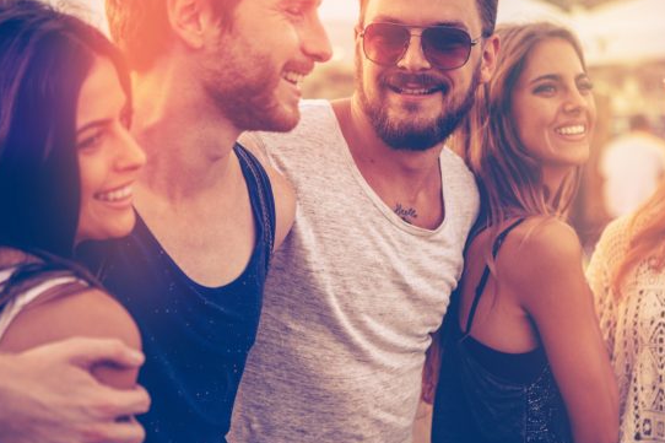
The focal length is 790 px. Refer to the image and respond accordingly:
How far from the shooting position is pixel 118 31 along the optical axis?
1.88 meters

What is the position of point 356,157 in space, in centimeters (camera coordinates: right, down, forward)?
(8, -20, 248)

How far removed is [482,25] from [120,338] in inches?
65.9

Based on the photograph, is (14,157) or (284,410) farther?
(284,410)

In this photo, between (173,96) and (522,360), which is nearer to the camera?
(173,96)

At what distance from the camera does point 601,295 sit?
9.39ft

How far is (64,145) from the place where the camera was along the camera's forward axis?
4.63 ft

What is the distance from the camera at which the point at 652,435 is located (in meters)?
2.55

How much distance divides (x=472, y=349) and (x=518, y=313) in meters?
0.18

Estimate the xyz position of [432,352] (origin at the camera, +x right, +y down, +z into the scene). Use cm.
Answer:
(35, 47, 278)

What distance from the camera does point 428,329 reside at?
248 centimetres

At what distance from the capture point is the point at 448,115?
2.47 meters

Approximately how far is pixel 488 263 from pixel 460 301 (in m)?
0.19

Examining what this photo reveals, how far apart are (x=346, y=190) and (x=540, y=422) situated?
0.92 m

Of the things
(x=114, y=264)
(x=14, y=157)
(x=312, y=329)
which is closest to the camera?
(x=14, y=157)

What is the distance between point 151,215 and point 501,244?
3.78 ft

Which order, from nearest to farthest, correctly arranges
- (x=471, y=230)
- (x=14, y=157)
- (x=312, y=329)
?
(x=14, y=157) < (x=312, y=329) < (x=471, y=230)

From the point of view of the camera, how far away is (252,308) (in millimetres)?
1886

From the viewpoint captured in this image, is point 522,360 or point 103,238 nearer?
point 103,238

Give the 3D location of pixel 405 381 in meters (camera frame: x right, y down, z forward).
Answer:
(0.23, 0.49, 2.44)

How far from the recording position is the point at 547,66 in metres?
2.65

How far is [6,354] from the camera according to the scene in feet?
4.21

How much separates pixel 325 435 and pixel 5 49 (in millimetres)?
1365
